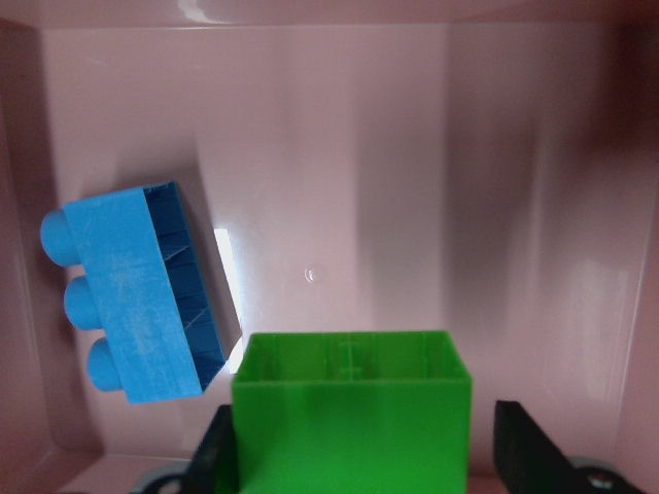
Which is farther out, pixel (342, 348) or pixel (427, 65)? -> pixel (427, 65)
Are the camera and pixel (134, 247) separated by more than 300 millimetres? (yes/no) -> no
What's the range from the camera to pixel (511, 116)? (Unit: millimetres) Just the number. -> 205
